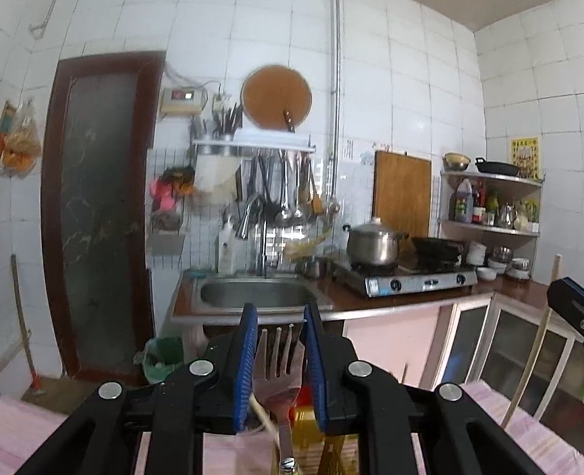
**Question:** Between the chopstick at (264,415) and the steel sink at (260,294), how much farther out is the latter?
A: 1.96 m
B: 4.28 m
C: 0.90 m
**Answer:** C

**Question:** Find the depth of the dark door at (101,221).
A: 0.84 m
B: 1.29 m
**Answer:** B

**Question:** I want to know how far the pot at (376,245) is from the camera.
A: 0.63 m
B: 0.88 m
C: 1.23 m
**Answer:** C

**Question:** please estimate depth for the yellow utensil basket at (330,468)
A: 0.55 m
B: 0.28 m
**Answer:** B

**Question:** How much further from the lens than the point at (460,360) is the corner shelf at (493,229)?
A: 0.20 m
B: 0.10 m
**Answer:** A

